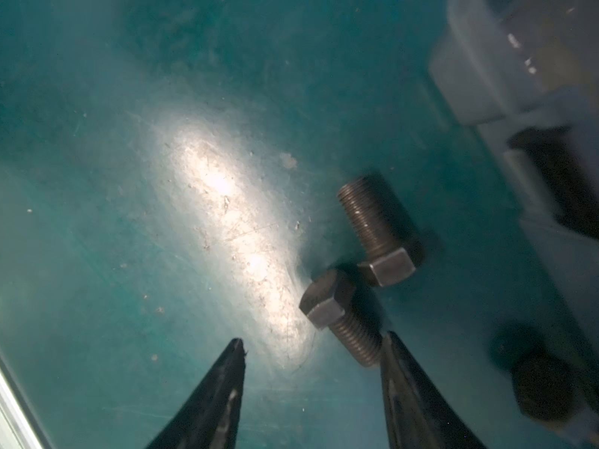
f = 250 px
[request] Which sits further from the lens, the spot at x=485, y=327 or the spot at x=190, y=247? Answer in JSON.
[reply] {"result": "spot at x=190, y=247"}
[request] In this picture, how far from the camera is the spot at x=572, y=373 (centimeters)? Answer in JSON.
[reply] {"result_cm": 10}
[request] What depth does the camera see the spot at x=551, y=68 at (centimeters)? Answer in JSON.
[reply] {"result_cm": 6}
[request] Tell me the distance from the camera to the spot at x=510, y=47. Use centimeters. Answer in JSON.
[reply] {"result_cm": 6}
[request] How far is the spot at x=510, y=47 from the spot at x=572, y=373 (centimeters)? Answer in JSON.
[reply] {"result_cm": 12}
[request] dist the spot at x=229, y=16 to the spot at x=583, y=423 (centimeters)? Answer in JSON.
[reply] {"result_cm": 21}
